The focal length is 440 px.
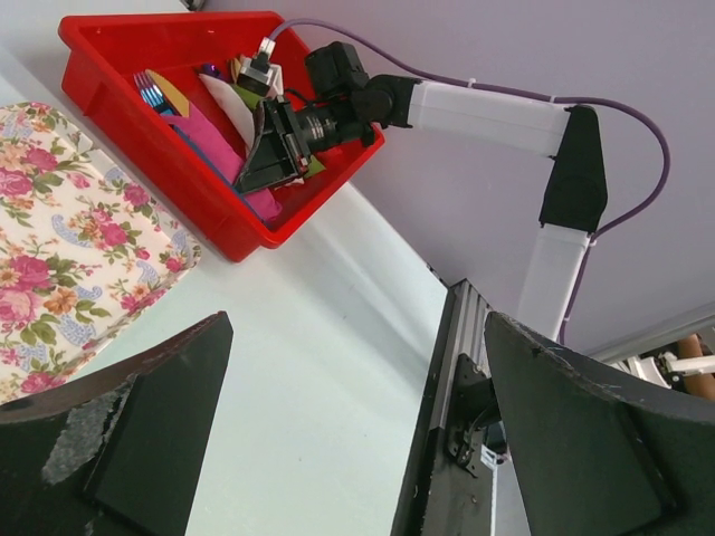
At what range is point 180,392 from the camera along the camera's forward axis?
4.25 inches

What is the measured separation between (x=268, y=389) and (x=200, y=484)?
4.46 inches

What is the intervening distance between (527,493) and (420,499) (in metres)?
0.466

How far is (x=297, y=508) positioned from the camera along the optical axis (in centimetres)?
40.6

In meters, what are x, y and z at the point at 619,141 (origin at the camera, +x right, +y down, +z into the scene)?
(0.425, -0.214, 0.712)

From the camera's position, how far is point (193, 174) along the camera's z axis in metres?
0.440

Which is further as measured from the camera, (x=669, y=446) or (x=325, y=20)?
(x=325, y=20)

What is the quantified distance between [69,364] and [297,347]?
23.2cm

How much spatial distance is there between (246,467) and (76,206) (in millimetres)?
287

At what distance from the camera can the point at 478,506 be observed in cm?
57.7

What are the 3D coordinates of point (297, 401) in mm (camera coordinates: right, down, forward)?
(-68, 140, 468)

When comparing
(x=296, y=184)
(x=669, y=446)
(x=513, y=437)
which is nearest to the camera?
(x=669, y=446)

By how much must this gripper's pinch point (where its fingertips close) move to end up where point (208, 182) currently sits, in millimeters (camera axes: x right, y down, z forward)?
(-150, -106, 283)

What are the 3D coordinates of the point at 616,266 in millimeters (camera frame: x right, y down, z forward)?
(480, -9, 817)

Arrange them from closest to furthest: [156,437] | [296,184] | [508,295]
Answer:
1. [156,437]
2. [296,184]
3. [508,295]

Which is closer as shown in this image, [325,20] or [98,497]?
[98,497]

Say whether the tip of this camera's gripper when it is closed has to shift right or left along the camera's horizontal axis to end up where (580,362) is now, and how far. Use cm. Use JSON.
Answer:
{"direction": "right", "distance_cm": 5.2}

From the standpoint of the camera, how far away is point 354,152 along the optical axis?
0.753m

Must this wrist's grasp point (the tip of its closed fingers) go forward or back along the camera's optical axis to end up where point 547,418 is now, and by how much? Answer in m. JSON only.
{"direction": "back", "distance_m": 0.050}

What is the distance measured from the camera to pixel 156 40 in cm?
52.2

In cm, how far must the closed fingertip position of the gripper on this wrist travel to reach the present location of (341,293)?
46.4

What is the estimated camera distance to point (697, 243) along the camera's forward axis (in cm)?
75.3

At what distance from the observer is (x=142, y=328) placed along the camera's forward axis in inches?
15.27

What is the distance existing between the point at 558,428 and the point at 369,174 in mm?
793

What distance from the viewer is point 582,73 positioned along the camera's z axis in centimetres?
67.7

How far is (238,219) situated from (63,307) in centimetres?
17.1

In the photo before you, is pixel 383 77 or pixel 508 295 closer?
pixel 383 77
